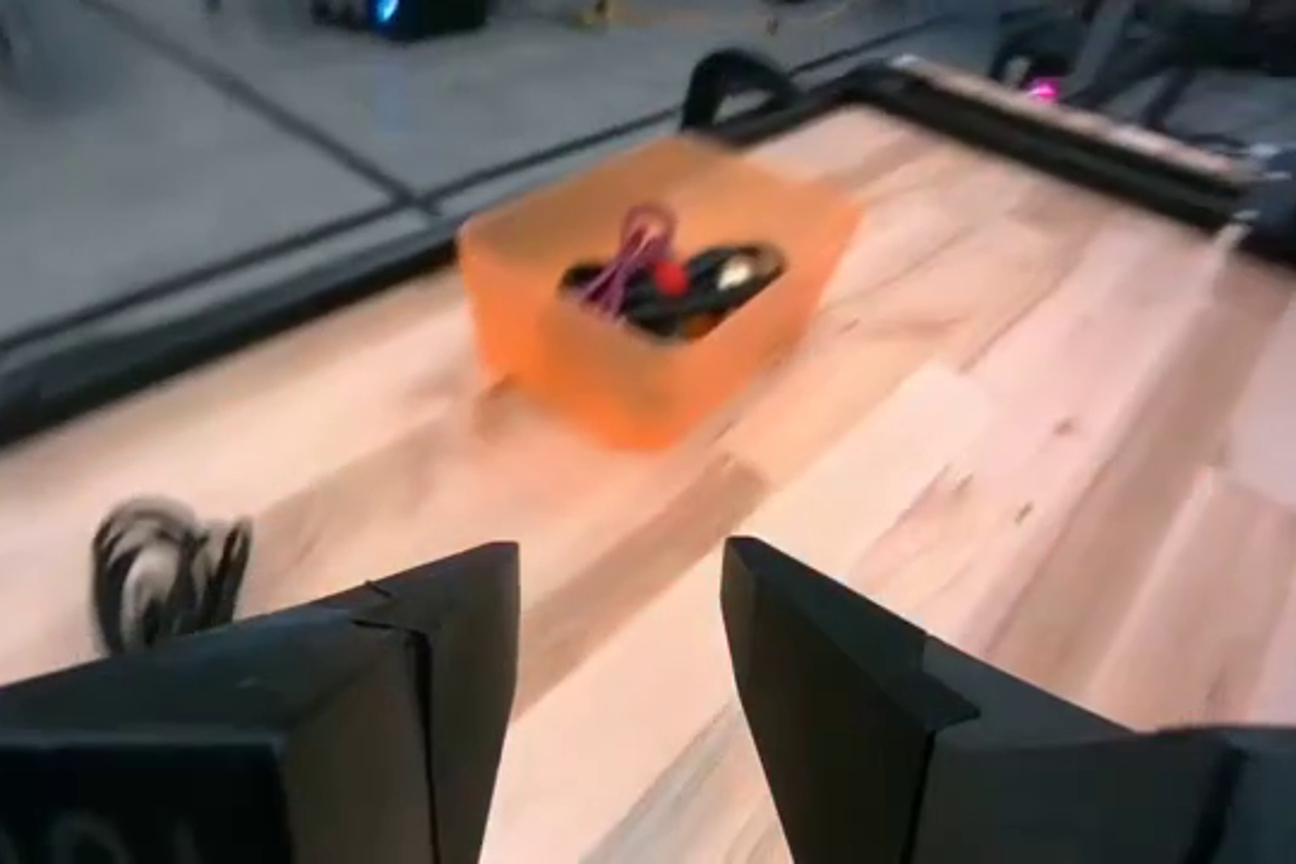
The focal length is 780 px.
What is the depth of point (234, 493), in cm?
31.5
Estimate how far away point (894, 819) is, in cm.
6.2
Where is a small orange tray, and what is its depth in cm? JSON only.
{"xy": [639, 385], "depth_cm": 32.7}
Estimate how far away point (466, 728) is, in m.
0.07
